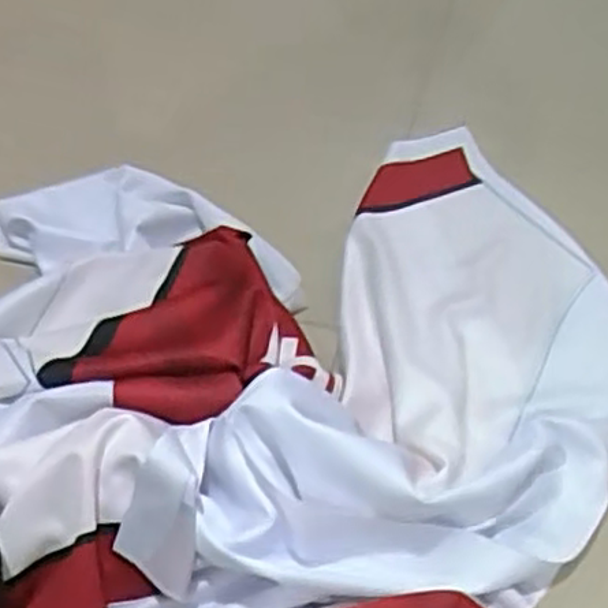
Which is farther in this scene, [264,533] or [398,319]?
[398,319]

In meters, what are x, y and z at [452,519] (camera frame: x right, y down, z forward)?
(0.077, 0.111, 0.465)

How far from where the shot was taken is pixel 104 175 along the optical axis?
695 mm

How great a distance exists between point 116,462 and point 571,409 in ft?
0.876

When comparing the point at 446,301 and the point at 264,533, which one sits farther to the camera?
the point at 446,301

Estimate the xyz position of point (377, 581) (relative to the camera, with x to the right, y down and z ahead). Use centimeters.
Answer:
(3.8, 14.3, 46.3)

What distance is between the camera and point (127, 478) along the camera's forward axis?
459 millimetres

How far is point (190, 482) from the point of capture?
44.2 cm

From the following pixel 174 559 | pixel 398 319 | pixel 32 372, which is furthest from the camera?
pixel 398 319

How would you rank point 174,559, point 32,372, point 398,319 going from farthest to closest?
point 398,319
point 32,372
point 174,559

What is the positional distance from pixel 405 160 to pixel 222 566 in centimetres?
37.3

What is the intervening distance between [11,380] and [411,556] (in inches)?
9.67

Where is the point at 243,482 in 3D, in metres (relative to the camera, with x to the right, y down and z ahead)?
(-0.031, 0.092, 0.464)

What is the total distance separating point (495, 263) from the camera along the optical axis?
63.1 centimetres

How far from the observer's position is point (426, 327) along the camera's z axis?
0.588 meters

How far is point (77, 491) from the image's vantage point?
45.6 centimetres

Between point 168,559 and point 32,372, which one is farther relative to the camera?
point 32,372

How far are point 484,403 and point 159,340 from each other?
0.201 m

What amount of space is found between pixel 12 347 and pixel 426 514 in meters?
0.266

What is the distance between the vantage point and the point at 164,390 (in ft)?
1.664

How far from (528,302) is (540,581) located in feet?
0.650

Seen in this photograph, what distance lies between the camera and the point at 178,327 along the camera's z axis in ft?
1.765

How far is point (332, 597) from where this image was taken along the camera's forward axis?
0.461 meters
